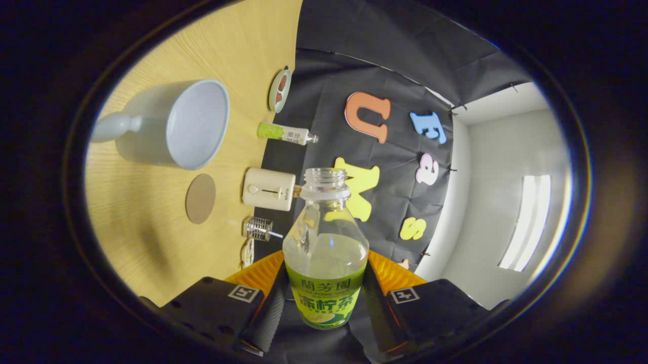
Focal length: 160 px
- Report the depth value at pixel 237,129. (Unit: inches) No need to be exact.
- 13 inches
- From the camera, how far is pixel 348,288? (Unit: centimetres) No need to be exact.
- 10 centimetres
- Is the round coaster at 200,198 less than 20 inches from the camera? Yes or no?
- yes
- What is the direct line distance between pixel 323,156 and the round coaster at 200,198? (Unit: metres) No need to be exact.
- 0.63 metres
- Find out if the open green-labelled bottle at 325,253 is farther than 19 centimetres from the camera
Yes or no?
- no
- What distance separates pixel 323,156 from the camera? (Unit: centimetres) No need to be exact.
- 80 centimetres
